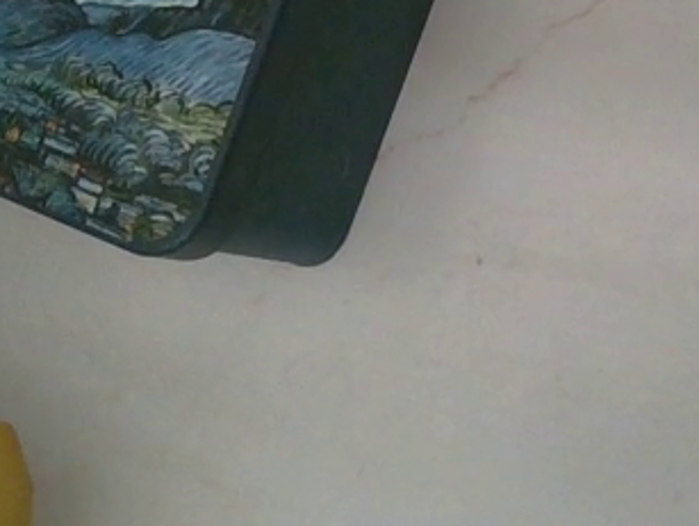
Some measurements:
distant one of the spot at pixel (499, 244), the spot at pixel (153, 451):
the spot at pixel (153, 451)
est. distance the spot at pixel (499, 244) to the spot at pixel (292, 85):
74 millimeters
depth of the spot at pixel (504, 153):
234 millimeters
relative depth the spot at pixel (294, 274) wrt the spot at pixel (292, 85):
64 millimeters
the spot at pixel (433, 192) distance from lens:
241 millimeters
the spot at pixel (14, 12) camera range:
205 millimeters
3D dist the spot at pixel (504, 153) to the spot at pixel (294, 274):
68 millimeters
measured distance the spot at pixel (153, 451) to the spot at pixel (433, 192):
110 millimeters
